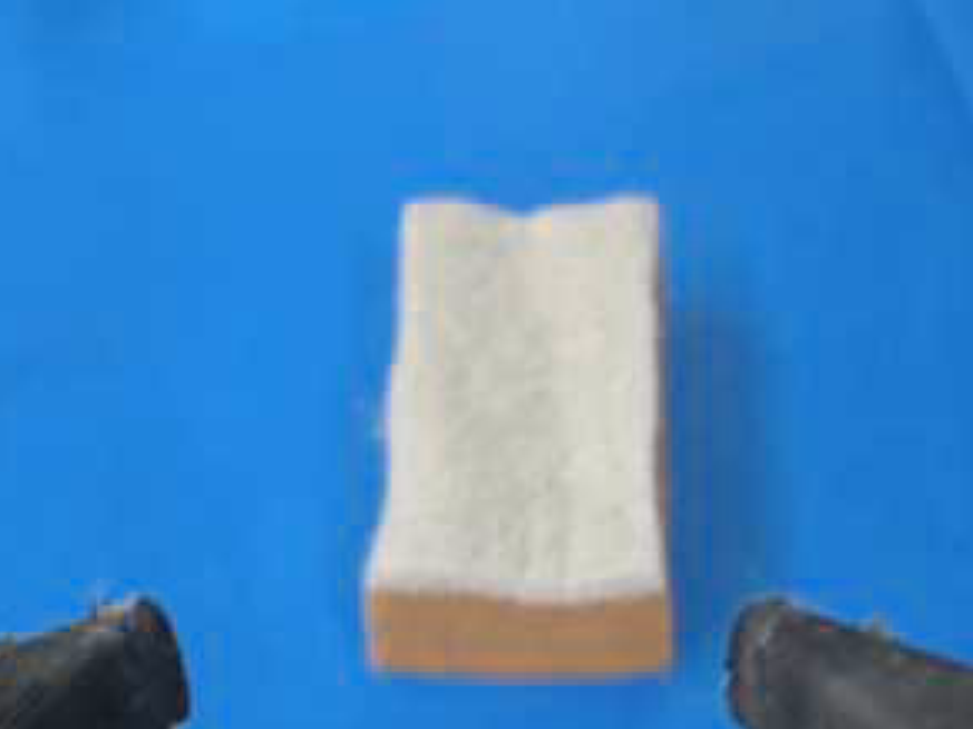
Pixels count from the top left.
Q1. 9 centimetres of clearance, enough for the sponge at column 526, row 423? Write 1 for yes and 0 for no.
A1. 1

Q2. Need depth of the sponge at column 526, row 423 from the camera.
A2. Approximately 42.6 centimetres

